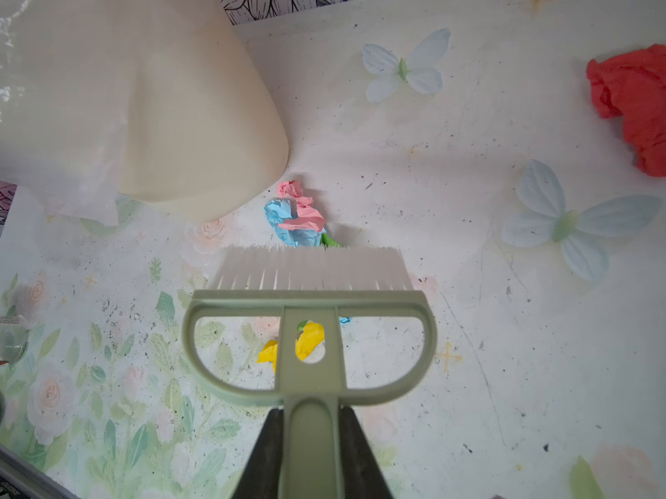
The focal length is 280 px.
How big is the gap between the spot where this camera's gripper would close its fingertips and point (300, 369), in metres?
0.017

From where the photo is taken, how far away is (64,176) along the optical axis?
7.76 inches

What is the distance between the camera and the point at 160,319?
1.222ft

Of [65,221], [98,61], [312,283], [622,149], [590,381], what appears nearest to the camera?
[312,283]

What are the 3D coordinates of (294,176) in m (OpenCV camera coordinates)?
(-0.053, -0.089, 0.369)

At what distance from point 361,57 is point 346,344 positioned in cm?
34.2

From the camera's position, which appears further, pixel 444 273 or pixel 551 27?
pixel 551 27

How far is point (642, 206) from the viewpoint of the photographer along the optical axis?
267mm

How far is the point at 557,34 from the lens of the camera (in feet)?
1.055

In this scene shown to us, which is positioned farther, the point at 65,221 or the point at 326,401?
the point at 65,221

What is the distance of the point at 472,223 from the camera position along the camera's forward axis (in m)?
0.298

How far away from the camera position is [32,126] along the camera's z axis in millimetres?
160

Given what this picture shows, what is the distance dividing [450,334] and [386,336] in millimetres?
60

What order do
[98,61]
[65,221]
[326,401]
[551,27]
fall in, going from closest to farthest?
1. [326,401]
2. [98,61]
3. [551,27]
4. [65,221]

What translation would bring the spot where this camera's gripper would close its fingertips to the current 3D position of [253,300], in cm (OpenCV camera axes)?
(-2.7, -3.3, 3.0)

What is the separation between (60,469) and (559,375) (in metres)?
0.634

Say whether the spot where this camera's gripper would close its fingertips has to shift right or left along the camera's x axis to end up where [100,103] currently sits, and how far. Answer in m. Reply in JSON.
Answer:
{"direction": "left", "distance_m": 0.145}

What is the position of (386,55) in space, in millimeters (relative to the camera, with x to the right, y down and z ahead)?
(65, -229, 372)

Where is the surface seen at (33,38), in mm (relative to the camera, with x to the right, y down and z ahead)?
(-157, -103, 139)

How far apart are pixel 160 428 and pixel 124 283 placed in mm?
209

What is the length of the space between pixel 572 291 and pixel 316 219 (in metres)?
0.248

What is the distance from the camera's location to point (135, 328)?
1.248ft

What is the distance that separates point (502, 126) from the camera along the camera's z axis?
313 mm

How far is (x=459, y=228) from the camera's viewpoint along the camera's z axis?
299 millimetres

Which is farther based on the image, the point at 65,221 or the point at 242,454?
the point at 65,221

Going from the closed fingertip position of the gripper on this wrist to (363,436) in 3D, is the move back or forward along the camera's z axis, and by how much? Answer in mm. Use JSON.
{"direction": "back", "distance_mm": 17}

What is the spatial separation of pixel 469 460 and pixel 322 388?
0.239m
